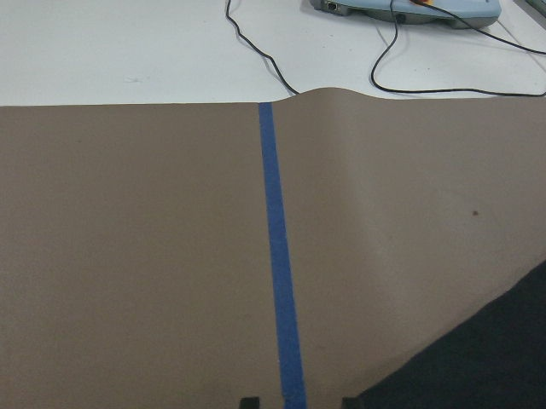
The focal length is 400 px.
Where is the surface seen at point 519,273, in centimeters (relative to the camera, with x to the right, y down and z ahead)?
(13.4, 3.7, 21.6)

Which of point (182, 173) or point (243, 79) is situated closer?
point (182, 173)

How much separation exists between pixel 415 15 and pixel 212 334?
60.6 cm

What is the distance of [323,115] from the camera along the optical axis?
0.294m

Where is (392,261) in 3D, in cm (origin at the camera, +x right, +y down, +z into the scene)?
(6.5, 3.0, 21.8)

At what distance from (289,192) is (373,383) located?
11.9cm

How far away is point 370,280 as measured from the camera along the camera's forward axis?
209mm

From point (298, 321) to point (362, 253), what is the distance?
5.5cm

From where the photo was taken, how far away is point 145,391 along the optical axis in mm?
172

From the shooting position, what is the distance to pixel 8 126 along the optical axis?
282 millimetres

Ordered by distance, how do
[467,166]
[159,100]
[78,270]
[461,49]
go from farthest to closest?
[461,49] → [159,100] → [467,166] → [78,270]

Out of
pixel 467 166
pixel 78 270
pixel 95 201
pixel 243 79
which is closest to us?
pixel 78 270

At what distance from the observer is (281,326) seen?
19.2 centimetres

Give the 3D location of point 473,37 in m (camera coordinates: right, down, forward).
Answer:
(0.305, -0.259, 0.605)

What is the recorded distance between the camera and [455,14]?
0.596 meters

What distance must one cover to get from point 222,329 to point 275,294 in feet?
0.105

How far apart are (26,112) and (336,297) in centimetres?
26.0

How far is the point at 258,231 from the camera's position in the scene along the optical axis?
0.228m

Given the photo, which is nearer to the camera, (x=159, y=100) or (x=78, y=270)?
(x=78, y=270)

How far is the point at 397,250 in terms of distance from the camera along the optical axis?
22.2 cm

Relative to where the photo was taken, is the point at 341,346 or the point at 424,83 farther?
the point at 424,83

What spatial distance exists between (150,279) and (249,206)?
0.071 m

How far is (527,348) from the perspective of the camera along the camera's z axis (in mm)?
185
